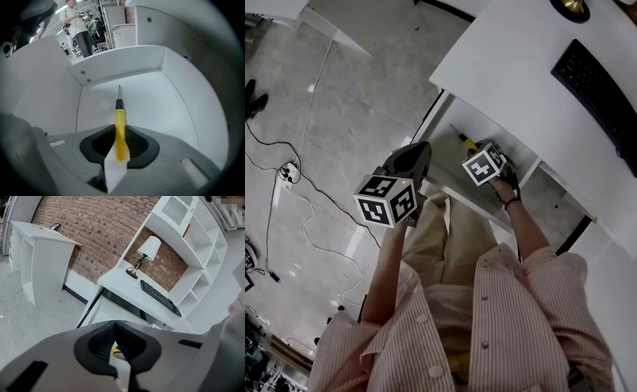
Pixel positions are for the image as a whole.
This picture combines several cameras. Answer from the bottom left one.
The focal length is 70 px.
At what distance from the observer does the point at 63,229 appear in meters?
0.563

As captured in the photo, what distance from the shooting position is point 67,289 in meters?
0.962

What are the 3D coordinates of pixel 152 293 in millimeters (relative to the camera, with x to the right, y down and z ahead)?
(182, -4, 431)

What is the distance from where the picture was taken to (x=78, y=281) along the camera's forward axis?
0.920 metres

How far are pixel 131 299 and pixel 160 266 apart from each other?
2.583 ft

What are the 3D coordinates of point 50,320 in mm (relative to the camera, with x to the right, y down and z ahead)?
(-772, 322, 556)

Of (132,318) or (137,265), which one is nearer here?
(132,318)

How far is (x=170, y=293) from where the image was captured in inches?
32.41

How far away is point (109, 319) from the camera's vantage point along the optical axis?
379 mm

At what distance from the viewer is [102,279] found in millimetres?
218

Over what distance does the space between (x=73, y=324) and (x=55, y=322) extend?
0.700ft

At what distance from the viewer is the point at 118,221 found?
1.872 feet

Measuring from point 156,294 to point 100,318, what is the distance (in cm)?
36.7

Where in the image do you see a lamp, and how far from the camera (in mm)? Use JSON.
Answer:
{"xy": [149, 250], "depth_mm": 487}

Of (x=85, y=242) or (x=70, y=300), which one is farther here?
(x=70, y=300)

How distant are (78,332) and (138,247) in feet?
2.896

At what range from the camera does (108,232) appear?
63.2 centimetres

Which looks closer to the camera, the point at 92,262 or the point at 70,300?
the point at 92,262
